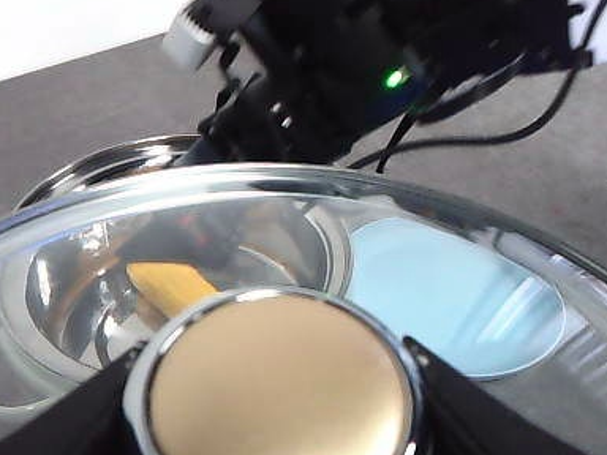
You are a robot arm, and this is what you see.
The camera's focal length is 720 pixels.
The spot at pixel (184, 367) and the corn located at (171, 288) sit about 9.5 cm from each other.
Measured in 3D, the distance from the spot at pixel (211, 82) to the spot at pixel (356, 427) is 80.5 cm.
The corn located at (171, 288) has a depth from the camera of 19.4 cm.
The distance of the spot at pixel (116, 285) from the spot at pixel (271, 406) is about 11.2 cm.
